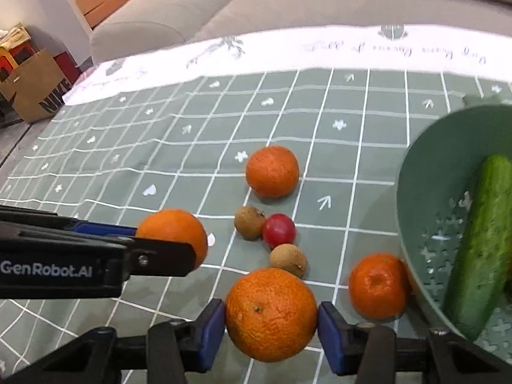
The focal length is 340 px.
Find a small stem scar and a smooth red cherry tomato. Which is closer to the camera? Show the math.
Small stem scar: pixel (258, 309), depth ~ 13.4 cm
Smooth red cherry tomato: pixel (279, 230), depth ~ 26.3 cm
Comparison: 13.4 < 26.3
Closer to the camera: small stem scar
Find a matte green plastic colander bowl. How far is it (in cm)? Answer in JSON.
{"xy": [423, 195], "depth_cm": 22.0}
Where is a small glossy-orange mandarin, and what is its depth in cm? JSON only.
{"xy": [378, 285], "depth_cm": 20.5}
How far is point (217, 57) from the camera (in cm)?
51.5
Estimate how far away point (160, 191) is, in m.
0.354
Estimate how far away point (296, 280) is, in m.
0.145
